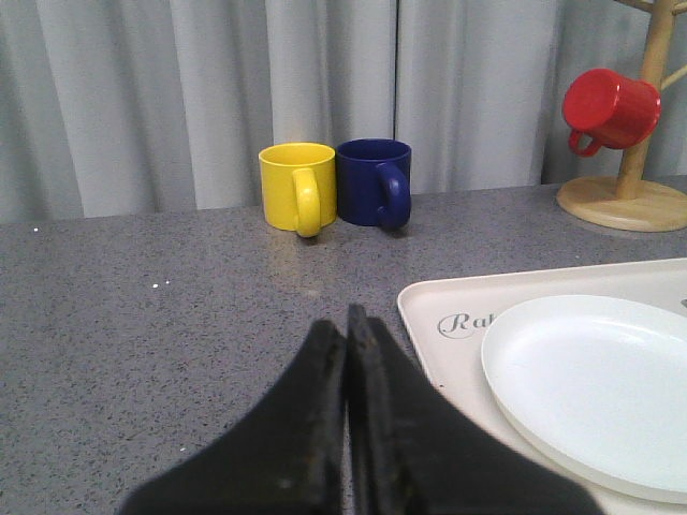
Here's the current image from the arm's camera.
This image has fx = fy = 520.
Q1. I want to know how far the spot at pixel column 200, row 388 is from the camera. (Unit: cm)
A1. Its depth is about 37 cm.

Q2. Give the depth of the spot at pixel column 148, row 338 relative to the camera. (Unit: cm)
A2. I'd estimate 43 cm.

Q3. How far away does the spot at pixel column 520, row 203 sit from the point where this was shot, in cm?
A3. Roughly 66 cm from the viewpoint.

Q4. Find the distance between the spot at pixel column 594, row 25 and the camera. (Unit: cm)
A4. 65 cm from the camera.

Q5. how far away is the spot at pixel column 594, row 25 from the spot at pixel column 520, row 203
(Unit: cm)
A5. I'd say 23 cm.

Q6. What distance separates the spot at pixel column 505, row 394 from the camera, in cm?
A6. About 36 cm.

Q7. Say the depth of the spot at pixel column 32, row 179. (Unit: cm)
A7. 67 cm.

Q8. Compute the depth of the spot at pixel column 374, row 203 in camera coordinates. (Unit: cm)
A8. 59 cm from the camera.

